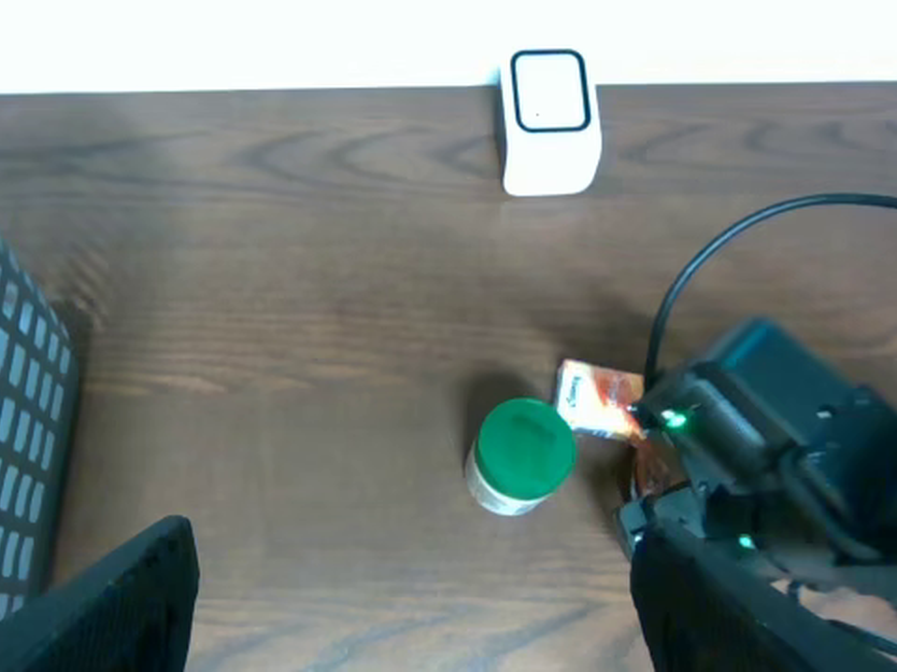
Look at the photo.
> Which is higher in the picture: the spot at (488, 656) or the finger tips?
In the picture, the finger tips appear higher than the spot at (488, 656).
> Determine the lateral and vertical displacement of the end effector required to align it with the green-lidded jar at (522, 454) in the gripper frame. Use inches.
You'd move 2.9 inches to the right and 6.9 inches down.
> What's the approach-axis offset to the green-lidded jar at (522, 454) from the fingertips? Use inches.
10.1 inches forward.
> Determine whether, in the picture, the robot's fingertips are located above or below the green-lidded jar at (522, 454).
In the picture, the robot's fingertips are below the green-lidded jar at (522, 454).
